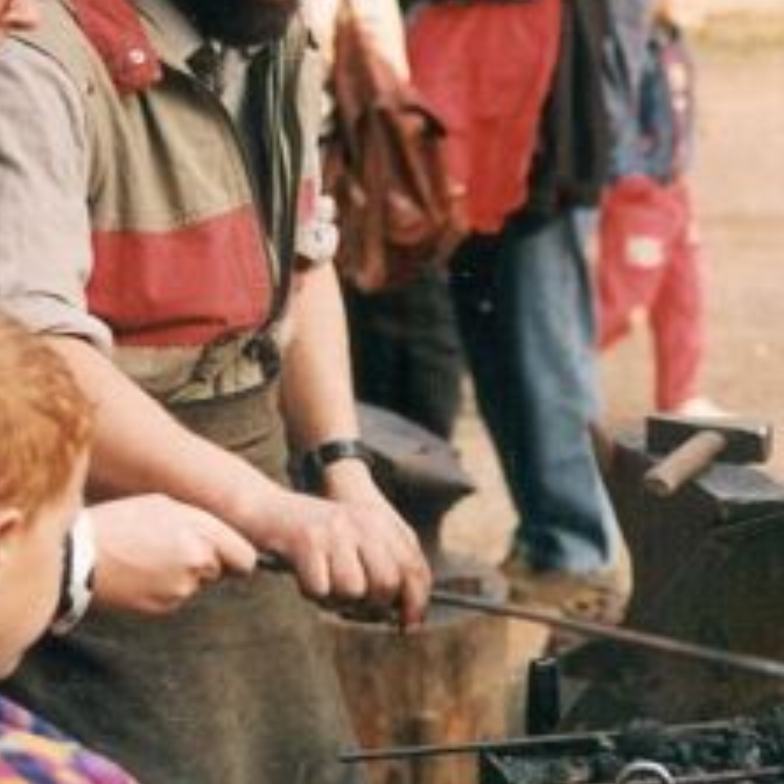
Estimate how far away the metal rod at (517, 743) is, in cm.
310.0
